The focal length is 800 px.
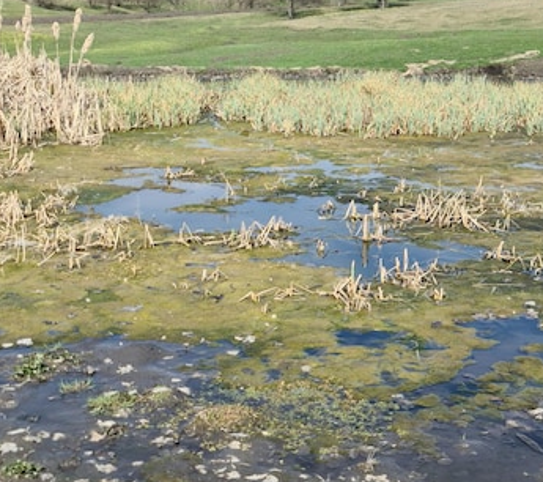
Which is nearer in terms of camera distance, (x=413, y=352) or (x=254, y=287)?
(x=413, y=352)

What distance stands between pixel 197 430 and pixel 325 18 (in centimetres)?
6251

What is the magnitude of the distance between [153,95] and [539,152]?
426 inches

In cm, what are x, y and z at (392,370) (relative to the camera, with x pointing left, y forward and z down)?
(-102, 680, 109)

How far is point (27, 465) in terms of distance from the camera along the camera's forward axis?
5.38 m

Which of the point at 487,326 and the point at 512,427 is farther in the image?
the point at 487,326

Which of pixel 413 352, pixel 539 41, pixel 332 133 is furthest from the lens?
pixel 539 41

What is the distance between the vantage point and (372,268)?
31.4ft

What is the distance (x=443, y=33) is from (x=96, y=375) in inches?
1766

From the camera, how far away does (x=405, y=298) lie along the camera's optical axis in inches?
332

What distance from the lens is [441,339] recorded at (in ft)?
24.3

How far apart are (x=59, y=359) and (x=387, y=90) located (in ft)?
58.4

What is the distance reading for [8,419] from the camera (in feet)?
19.9

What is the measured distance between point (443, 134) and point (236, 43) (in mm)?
32594

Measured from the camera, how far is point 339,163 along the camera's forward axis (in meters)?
16.4

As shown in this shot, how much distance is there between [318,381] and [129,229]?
16.9ft

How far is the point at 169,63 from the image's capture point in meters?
38.9

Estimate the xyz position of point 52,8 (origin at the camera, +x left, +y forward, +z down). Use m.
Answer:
(21.49, 78.90, -22.86)

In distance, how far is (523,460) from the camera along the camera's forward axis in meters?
5.43

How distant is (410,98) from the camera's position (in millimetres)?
21124

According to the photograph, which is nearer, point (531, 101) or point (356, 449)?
point (356, 449)

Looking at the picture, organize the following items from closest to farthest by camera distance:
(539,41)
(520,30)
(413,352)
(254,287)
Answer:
(413,352), (254,287), (539,41), (520,30)

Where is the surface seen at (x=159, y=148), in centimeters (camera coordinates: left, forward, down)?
(252, 1819, -209)
